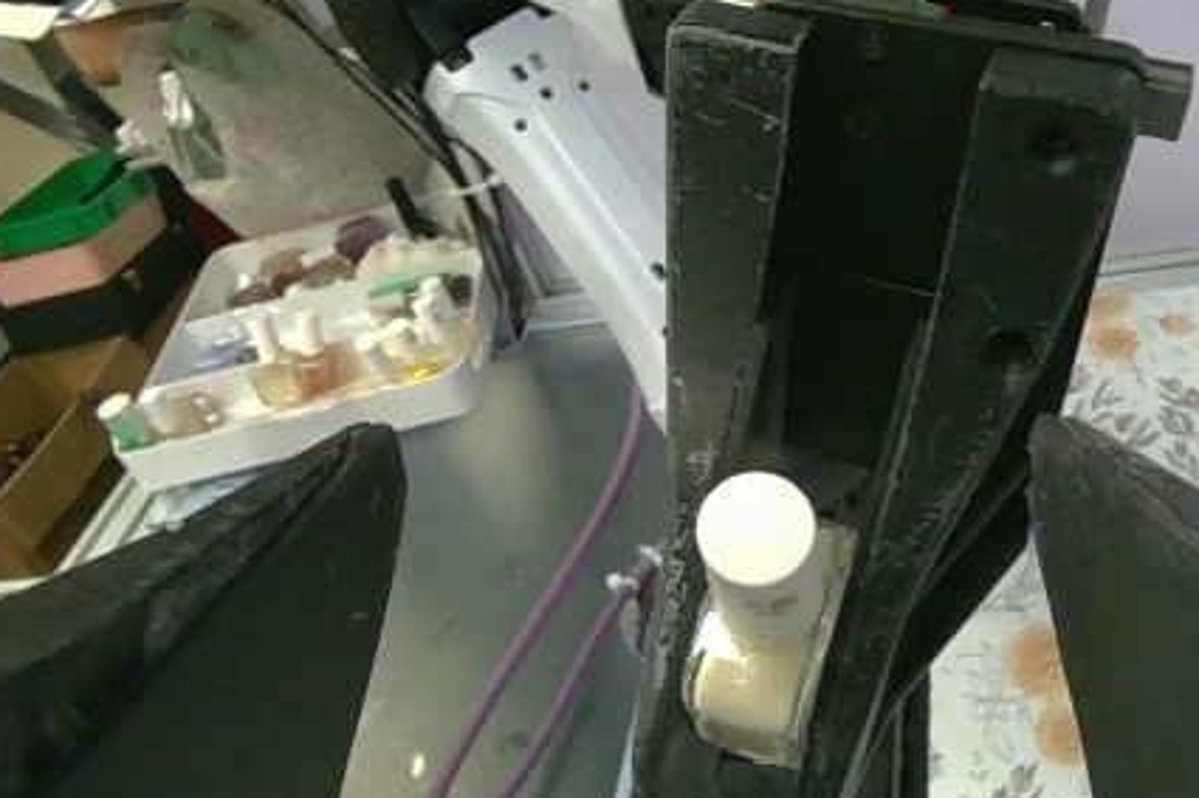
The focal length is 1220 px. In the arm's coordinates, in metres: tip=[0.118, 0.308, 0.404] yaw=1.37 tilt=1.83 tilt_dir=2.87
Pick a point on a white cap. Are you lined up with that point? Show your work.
White cap: pixel (754, 525)
Spot straight below the gripper: (753, 536)
Gap right in the image ≈ 0.000 m
Gap up in the image ≈ 0.001 m
Image right, in the arm's axes = (cos(yaw), sin(yaw)) = (cos(1.37), sin(1.37)) = (0.199, 0.980)
Image up, in the arm's axes = (-sin(yaw), cos(yaw)) = (-0.980, 0.199)
Move = gap right * image right + gap up * image up = 0.000 * (0.199, 0.980) + 0.001 * (-0.980, 0.199) = (-0.001, 0.000) m
Goal = tip + move = (0.118, 0.308) + (-0.001, 0.000) = (0.117, 0.308) m
Length of the move = sqrt((-0.001)^2 + 0.000^2) = 0.001 m
Lined up (within 0.02 m)? 0.001 < 0.02, so yes
